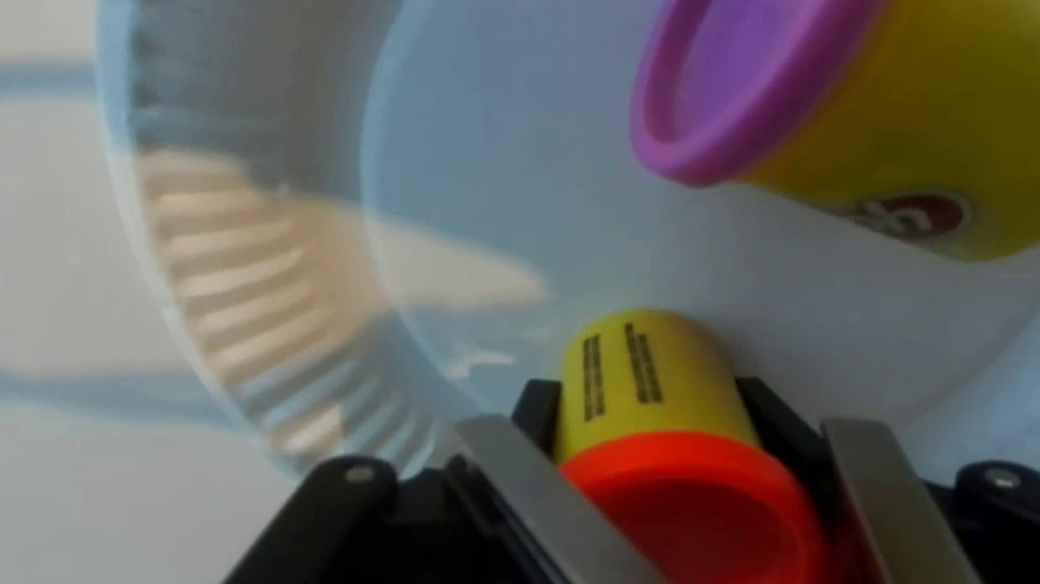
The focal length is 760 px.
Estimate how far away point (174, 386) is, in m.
0.195
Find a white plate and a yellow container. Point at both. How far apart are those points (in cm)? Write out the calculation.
White plate: pixel (398, 208), depth ≈ 15.4 cm
Yellow container: pixel (646, 374), depth ≈ 13.4 cm
Gap across the image ≈ 5.7 cm
Depth gap = 15.4 - 13.4 = 2.0 cm
Distance = √(gap across the image² + depth gap²) = √(5.7² + 2.0²) = 6.0 cm
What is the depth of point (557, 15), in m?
0.130
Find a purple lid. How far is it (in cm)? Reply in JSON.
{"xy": [771, 9], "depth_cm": 9.1}
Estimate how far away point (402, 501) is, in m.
0.113
